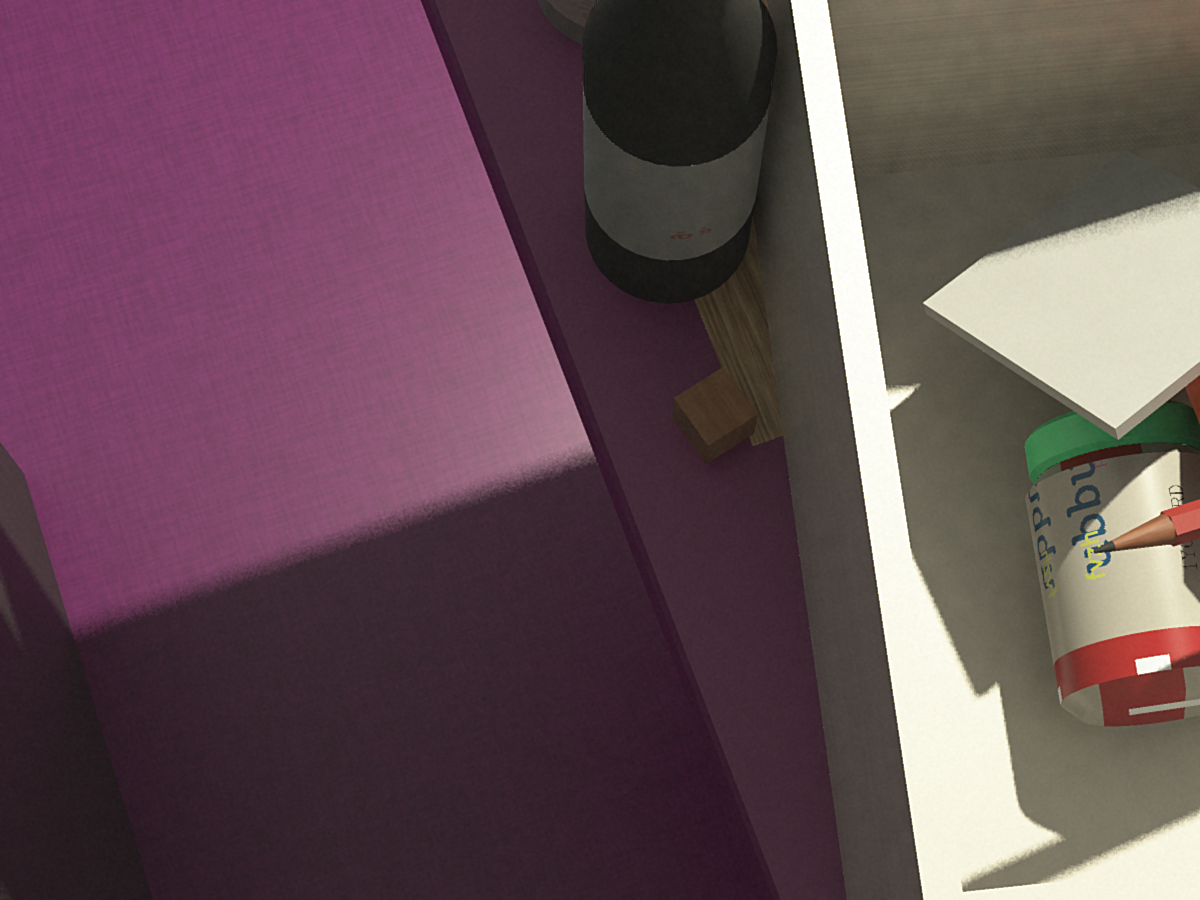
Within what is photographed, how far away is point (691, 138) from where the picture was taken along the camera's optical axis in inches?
28.44

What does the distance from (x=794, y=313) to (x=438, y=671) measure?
0.846 meters

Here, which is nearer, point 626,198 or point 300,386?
point 626,198

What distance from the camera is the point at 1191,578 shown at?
29.54 inches

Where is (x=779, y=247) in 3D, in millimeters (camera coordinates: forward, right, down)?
(790, 60, -67)

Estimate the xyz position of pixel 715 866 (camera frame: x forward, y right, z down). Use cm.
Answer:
(153.2, 7.5, 26.9)

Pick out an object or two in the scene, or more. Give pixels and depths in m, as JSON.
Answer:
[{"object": "tile", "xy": [1093, 295], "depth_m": 0.768}]

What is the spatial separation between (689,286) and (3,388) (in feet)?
2.994

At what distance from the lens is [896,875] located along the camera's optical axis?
26.04 inches

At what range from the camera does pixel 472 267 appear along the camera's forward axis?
1.663 metres

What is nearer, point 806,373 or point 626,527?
point 806,373

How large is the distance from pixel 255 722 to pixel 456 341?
0.974 feet

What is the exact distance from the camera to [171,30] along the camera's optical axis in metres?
1.722

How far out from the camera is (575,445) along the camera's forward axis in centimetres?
162.2

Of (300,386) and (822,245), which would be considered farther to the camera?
(300,386)

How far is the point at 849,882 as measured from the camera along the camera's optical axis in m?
0.772

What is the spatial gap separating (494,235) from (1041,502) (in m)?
0.934

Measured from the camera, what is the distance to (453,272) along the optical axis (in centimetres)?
166.2
